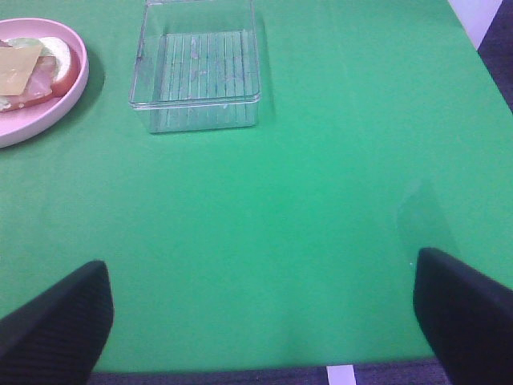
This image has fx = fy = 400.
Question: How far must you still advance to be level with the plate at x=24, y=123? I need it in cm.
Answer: approx. 33.9cm

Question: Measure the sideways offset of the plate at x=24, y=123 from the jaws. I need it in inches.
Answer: 9.7in to the left

